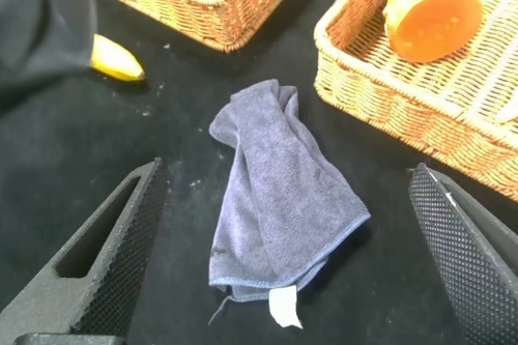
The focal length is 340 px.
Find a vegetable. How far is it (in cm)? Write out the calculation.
Location: (432, 26)
Edges: (385, 31), (476, 31)
Apparent size = 476 − 385 = 91 px
Actual size ≈ 7.6 cm
Distance from the camera = focal length × actual size / apparent size = 340 × 7.6 / 91 = 28.4 cm
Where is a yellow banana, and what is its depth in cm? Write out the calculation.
Location: (114, 61)
Edges: (111, 75), (123, 47)
Apparent size = √((123 − 111)² + (75 − 47)²) = 30 px
Actual size ≈ 3.3 cm
Distance from the camera = focal length × actual size / apparent size = 340 × 3.3 / 30 = 37.4 cm
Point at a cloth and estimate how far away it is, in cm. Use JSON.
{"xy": [293, 210], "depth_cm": 27.3}
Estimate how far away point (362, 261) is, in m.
0.28
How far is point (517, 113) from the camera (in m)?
0.28
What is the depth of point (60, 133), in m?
0.36
